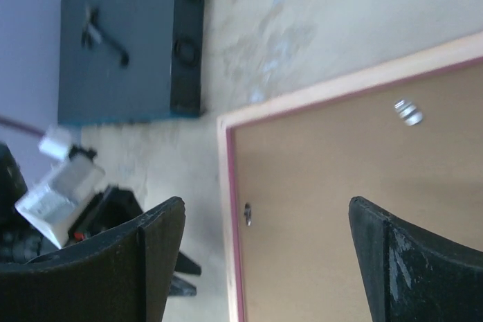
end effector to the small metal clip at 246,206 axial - 9.4 centimetres
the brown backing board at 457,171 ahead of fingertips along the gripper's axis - 4.4 centimetres
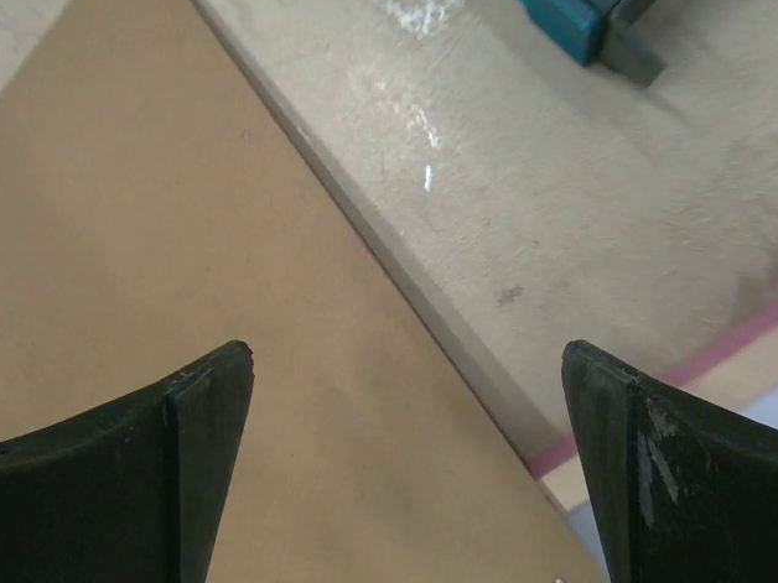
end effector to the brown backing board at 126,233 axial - 8.5 centimetres
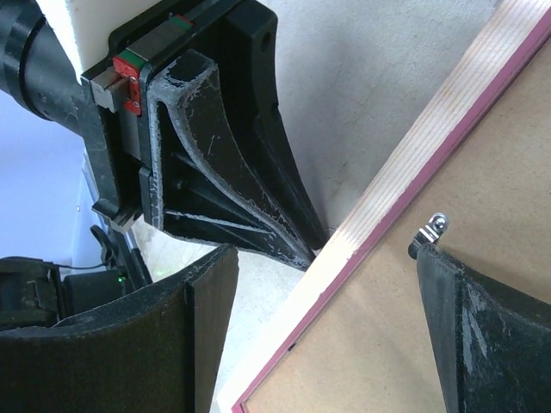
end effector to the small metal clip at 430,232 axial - 0.9 centimetres
